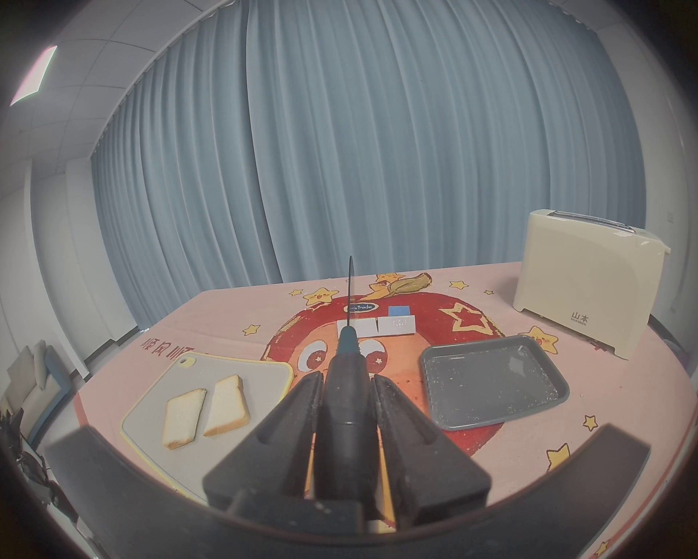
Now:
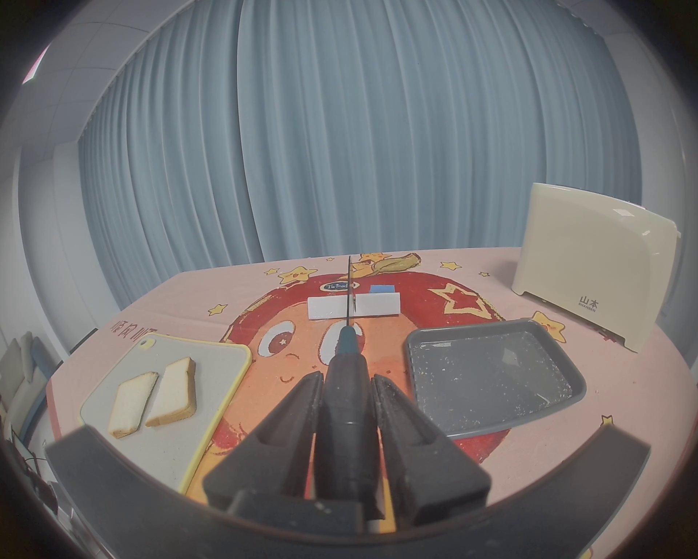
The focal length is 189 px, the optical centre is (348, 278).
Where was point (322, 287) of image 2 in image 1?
[345, 309]
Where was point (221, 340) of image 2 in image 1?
[262, 358]
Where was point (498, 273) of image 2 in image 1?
[501, 290]
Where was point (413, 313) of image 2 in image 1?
[426, 332]
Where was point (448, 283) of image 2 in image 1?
[456, 302]
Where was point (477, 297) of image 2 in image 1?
[481, 315]
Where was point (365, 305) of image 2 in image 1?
[385, 325]
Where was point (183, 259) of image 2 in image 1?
[202, 278]
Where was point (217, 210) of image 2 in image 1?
[234, 229]
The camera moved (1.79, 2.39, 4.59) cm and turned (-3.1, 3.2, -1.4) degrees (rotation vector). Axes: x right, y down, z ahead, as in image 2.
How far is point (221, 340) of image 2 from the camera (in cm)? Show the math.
In image 1: (262, 358)
Lens distortion: too large to triangulate
Depth ~ 21.8 cm
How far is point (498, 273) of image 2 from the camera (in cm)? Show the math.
In image 1: (501, 290)
Lens distortion: too large to triangulate
Depth ~ 29.0 cm
